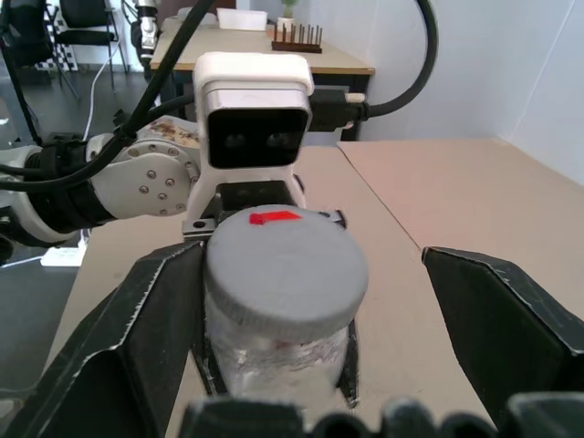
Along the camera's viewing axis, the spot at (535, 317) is 0.063 m out.
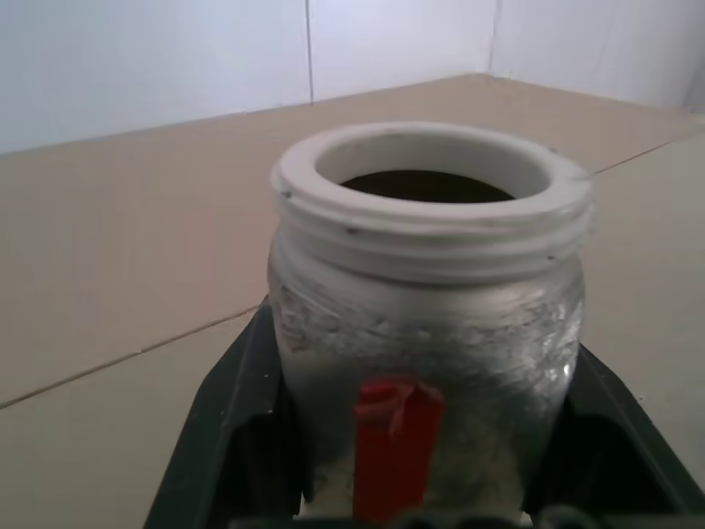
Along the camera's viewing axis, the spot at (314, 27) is 0.586 m out.
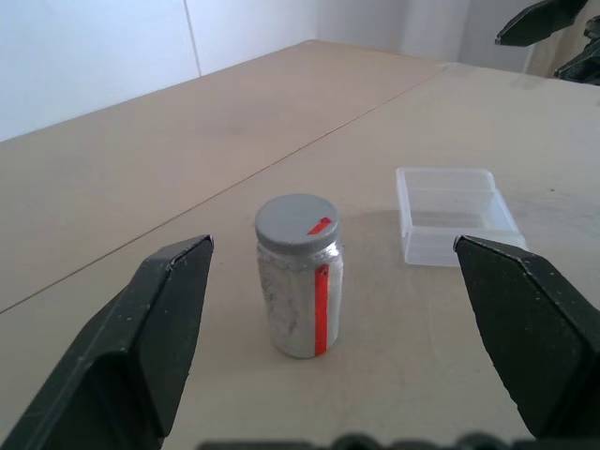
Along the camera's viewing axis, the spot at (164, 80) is 0.725 m out.
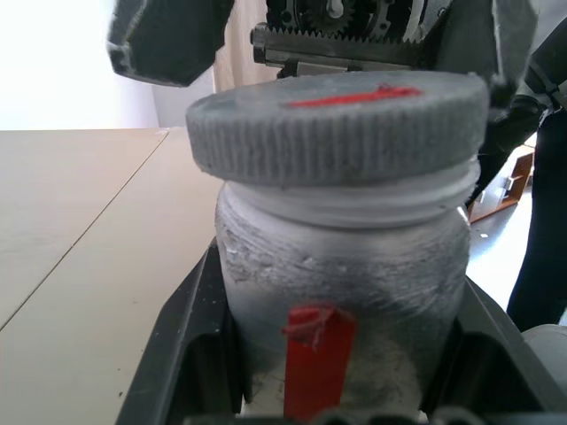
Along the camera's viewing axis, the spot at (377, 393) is 0.061 m out.
